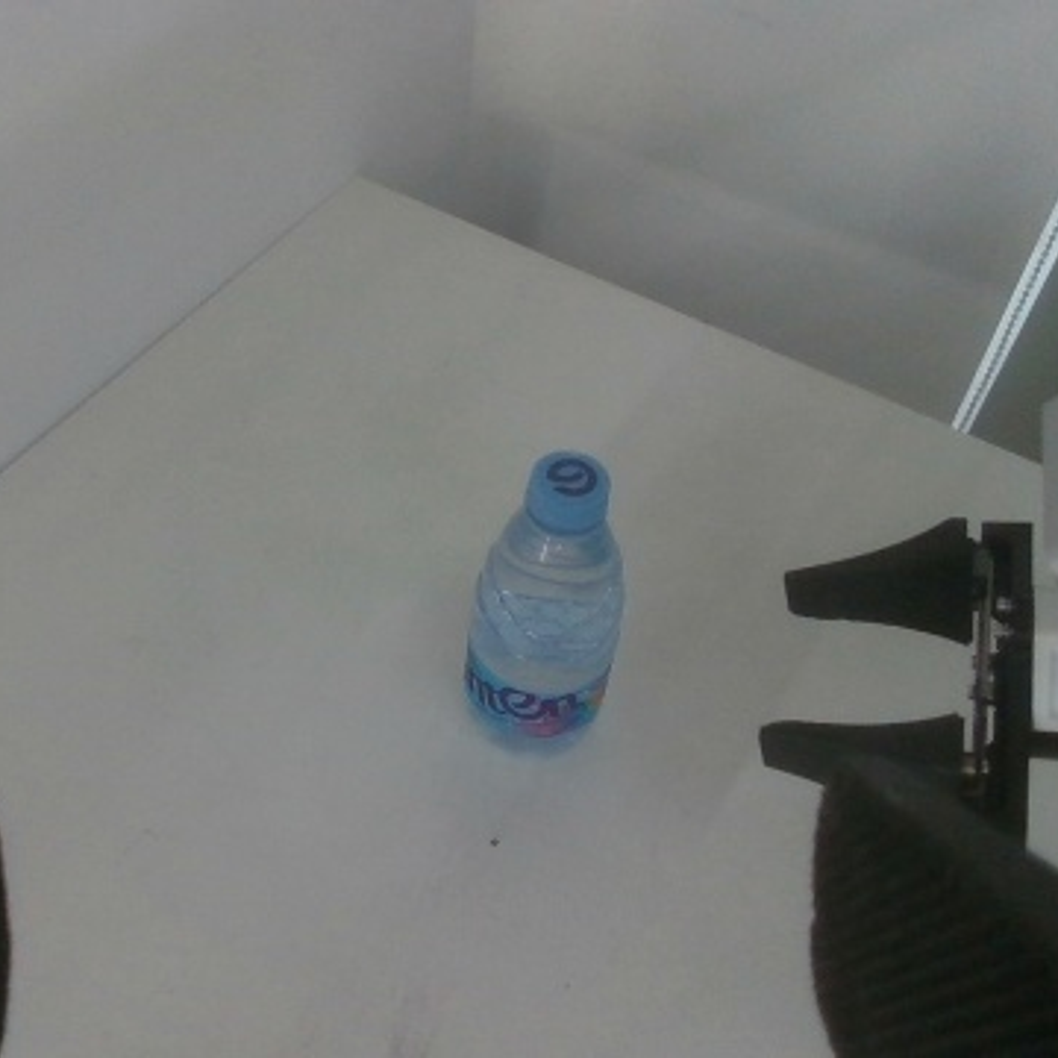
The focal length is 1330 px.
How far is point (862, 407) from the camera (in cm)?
76.4
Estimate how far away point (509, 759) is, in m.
0.62
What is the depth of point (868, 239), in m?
0.91
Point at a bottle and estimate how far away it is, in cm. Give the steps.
Pixel: (548, 618)
Opposite edges: (477, 585), (622, 606)
Size in pixels = √((622 - 477)² + (606 - 585)²) = 147 px
Actual size ≈ 6.1 cm
Depth = focal length × actual size / size in pixels = 1330 × 6.1 / 147 = 55.2 cm
